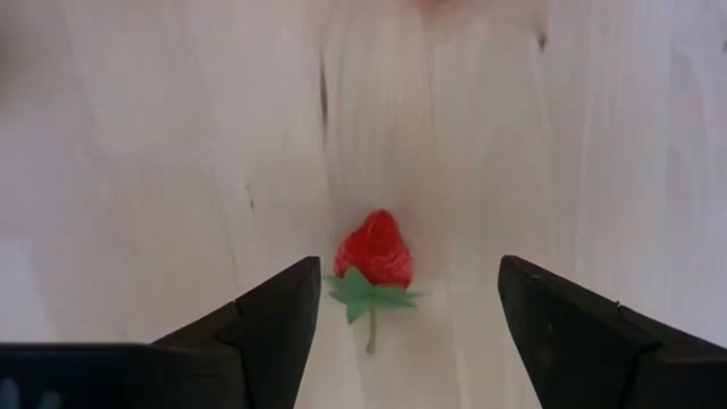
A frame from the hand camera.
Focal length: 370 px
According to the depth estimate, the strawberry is 140 mm from the camera.
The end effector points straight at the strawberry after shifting 8 mm left and 17 mm down.
